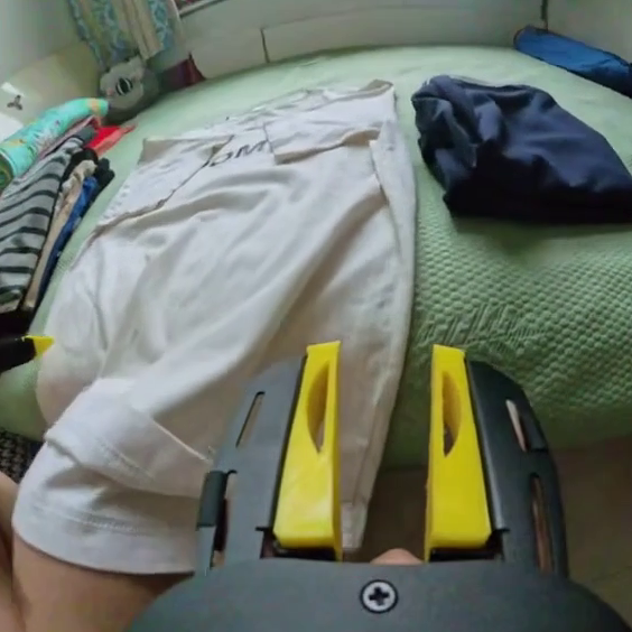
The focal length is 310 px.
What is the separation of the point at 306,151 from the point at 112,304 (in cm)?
28.3

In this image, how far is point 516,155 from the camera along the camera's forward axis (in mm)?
206

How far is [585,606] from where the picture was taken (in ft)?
0.080

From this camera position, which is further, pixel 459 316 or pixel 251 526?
pixel 459 316

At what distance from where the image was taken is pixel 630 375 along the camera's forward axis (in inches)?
5.92

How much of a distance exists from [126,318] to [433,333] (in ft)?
0.943

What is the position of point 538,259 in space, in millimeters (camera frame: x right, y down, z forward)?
(171, -51, 204)

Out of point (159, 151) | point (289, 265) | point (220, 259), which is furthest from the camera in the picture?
point (159, 151)

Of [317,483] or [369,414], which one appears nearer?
[317,483]

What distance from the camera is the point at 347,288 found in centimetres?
22.2

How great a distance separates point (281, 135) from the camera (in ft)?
1.454

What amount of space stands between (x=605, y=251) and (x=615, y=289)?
0.046m

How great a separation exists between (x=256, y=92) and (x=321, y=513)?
1040 mm

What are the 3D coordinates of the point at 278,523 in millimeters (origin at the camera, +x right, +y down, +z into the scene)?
(-10, 45, 60)

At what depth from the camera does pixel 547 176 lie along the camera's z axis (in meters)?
0.209

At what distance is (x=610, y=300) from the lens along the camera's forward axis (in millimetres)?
168

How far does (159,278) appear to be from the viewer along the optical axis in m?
0.306

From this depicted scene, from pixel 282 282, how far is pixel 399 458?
15.9cm

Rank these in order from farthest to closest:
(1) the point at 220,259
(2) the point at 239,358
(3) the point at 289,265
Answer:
(1) the point at 220,259
(3) the point at 289,265
(2) the point at 239,358

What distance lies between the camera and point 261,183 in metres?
0.361

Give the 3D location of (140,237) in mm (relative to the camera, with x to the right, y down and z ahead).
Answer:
(-238, -108, 395)

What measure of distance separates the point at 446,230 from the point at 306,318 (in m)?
0.131

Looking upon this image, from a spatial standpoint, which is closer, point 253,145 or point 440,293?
point 440,293
